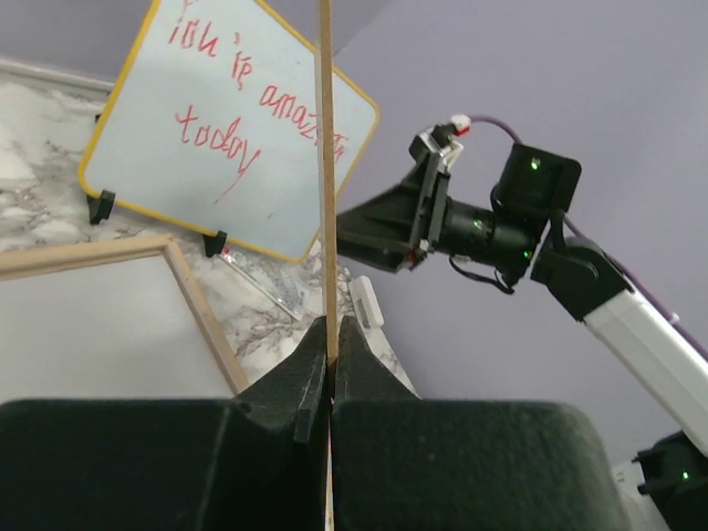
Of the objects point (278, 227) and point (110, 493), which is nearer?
point (110, 493)

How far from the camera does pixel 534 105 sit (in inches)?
27.78

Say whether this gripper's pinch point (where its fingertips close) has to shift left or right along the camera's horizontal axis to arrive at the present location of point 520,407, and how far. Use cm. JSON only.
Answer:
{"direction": "right", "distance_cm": 1.9}

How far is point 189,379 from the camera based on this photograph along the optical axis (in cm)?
47.6

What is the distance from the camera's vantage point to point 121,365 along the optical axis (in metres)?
0.425

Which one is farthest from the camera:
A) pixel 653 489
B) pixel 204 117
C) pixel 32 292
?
pixel 204 117

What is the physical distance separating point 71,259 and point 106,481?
0.474m

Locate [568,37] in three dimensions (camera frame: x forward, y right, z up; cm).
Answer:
(66.7, 32.7, 36.4)

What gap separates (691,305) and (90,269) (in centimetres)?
81.5

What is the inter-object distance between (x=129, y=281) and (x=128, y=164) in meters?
0.129

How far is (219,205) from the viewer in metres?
0.569

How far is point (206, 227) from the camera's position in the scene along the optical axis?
571 millimetres

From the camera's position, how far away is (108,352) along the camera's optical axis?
422 millimetres

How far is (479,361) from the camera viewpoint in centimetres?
81.8

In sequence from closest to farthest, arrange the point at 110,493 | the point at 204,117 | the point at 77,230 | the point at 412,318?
the point at 110,493 < the point at 77,230 < the point at 204,117 < the point at 412,318

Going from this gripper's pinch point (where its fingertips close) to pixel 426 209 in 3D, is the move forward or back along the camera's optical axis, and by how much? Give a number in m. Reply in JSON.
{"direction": "forward", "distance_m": 0.260}

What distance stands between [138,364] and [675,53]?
2.645 ft

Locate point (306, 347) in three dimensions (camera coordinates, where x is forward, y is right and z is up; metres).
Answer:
(0.111, -0.013, -0.020)

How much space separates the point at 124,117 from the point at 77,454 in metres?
0.507

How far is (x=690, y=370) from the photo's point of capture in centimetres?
39.0

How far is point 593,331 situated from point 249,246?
1.479 feet

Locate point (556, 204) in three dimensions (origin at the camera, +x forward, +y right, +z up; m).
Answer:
(0.405, 0.187, 0.063)

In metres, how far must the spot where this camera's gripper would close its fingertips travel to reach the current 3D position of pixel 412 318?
0.722

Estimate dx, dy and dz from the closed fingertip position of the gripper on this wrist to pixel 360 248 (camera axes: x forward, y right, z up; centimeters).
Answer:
(30.5, 0.9, 4.2)

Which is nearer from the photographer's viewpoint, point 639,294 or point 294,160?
point 639,294

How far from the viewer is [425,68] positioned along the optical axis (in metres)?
0.772

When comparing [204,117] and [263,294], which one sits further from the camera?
[263,294]
